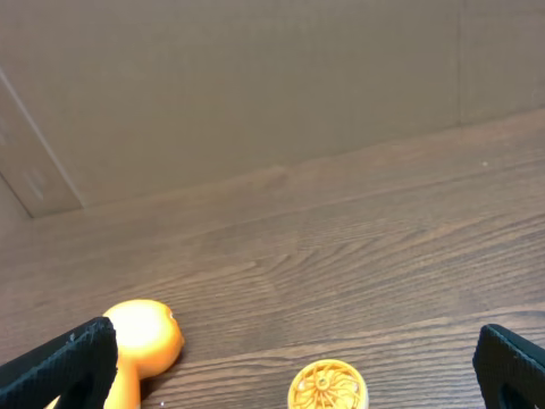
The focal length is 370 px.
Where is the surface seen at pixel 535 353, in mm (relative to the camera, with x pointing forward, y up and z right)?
(71, -31, 54)

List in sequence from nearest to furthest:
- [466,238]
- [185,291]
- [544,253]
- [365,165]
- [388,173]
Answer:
1. [544,253]
2. [466,238]
3. [185,291]
4. [388,173]
5. [365,165]

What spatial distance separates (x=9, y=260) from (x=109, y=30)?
36.6 centimetres

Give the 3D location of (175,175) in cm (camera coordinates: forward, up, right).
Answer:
(63.6, 4.9, -16.2)

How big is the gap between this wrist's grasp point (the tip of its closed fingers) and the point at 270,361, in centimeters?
21.6

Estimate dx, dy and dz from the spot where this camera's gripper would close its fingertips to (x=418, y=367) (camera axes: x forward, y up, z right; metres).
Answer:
(0.157, -0.081, 0.097)

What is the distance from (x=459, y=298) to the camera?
0.955ft

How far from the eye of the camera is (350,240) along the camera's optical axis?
39.4 cm

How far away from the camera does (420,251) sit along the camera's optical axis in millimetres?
351

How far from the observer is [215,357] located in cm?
31.0

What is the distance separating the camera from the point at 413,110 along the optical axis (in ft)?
1.839

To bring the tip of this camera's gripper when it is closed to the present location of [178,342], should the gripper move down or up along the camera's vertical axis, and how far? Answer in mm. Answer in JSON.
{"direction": "down", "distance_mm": 79}

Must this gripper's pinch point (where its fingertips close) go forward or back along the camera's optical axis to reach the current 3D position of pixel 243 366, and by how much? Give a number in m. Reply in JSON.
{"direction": "forward", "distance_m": 0.199}

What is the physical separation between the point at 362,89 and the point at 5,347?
1.785ft

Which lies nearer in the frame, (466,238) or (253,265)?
(466,238)

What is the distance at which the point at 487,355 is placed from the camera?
86 mm

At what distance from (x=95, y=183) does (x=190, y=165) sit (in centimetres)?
17.1

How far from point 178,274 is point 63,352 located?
1.170 feet

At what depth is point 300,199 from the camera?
499 millimetres

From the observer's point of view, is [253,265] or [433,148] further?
[433,148]

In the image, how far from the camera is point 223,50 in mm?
530

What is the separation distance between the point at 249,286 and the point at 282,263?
4.4 cm

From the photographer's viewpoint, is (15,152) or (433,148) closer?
(433,148)

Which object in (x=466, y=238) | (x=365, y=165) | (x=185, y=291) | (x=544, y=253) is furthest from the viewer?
(x=365, y=165)

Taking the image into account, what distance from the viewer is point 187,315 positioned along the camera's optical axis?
36.3cm

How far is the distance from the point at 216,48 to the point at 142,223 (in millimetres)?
275

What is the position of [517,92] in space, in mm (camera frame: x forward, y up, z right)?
(539, 173, 378)
